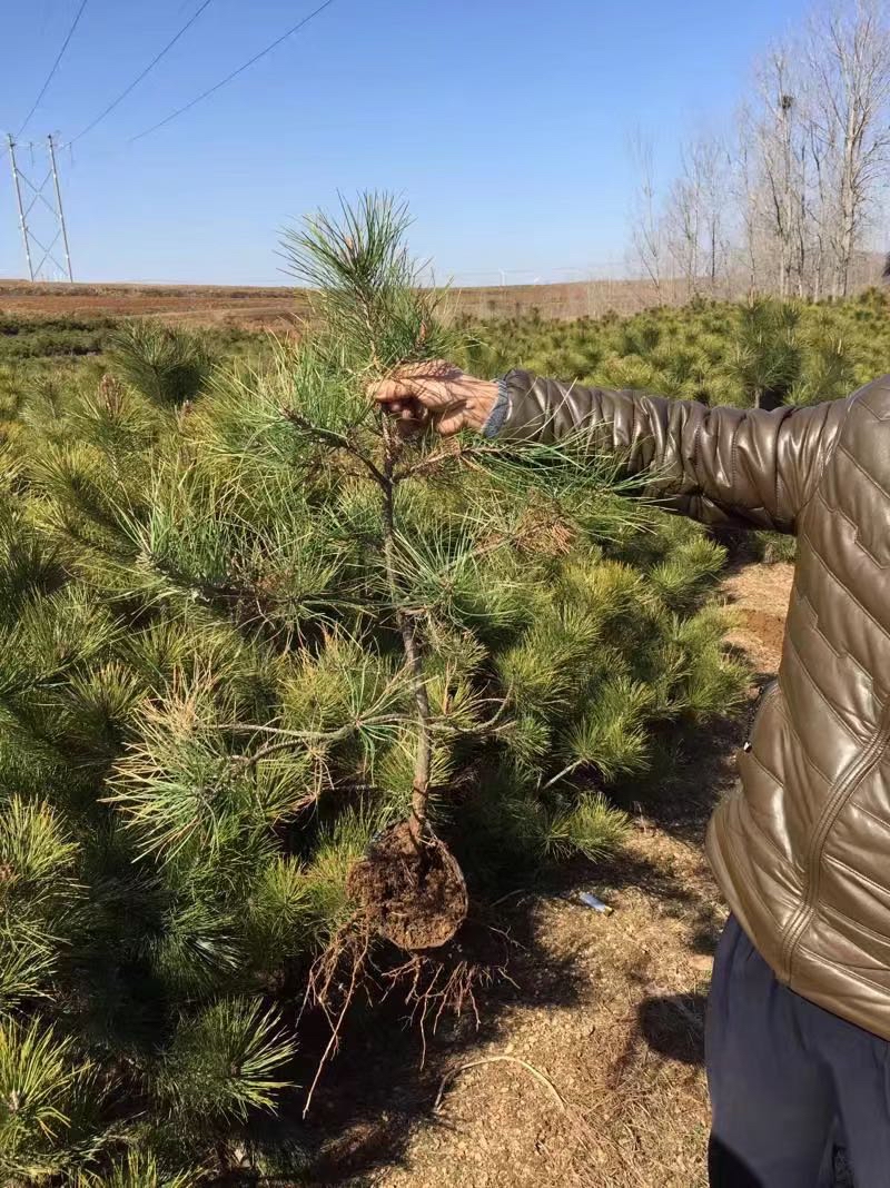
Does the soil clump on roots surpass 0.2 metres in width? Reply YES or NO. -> NO
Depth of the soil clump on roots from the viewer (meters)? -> 1.23 metres
